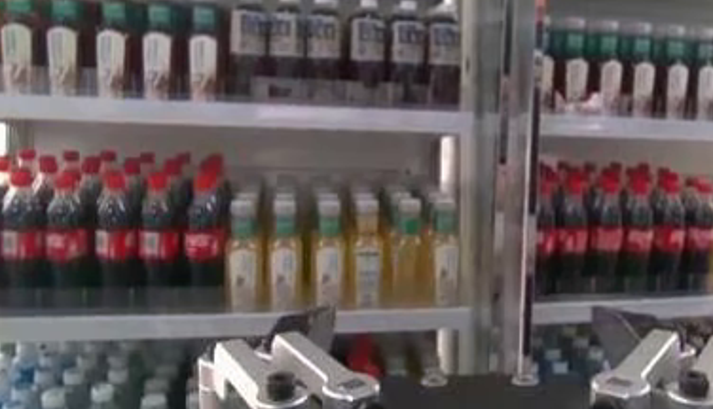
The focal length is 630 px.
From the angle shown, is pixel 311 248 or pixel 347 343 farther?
pixel 347 343

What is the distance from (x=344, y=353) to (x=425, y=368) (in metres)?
0.165

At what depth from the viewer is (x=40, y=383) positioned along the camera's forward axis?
1.217m

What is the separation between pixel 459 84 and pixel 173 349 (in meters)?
0.772

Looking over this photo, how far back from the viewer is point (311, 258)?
44.70 inches

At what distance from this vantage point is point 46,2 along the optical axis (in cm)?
106.3

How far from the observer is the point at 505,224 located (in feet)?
3.392

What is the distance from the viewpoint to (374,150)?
1.447m

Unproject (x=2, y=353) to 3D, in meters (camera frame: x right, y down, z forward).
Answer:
(-0.685, 0.288, 1.321)

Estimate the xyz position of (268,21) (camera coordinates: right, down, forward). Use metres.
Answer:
(-0.151, -0.320, 1.099)

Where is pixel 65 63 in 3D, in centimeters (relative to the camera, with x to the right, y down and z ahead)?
(-47.2, -23.2, 106.7)

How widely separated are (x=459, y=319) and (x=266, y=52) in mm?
587

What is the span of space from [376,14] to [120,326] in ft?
2.248

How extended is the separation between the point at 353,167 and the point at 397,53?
0.380 metres

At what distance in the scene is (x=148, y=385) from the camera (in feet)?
3.852

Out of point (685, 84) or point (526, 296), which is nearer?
point (526, 296)

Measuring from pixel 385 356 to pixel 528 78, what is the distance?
2.094 feet

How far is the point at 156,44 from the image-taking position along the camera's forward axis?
3.516 ft

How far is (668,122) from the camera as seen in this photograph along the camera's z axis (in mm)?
1160

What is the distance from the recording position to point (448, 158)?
1.412 metres
